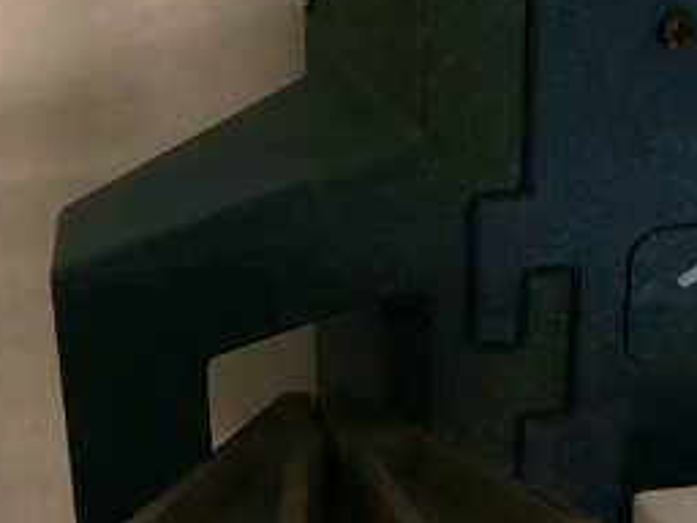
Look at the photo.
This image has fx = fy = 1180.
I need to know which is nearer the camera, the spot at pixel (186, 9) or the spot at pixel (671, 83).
the spot at pixel (671, 83)

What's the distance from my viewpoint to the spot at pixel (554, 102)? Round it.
4 inches

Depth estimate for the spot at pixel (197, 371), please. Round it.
4 inches

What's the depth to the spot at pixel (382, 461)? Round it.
4 inches

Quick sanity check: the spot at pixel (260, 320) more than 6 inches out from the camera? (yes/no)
no

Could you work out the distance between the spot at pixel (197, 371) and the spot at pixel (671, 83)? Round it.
2 inches

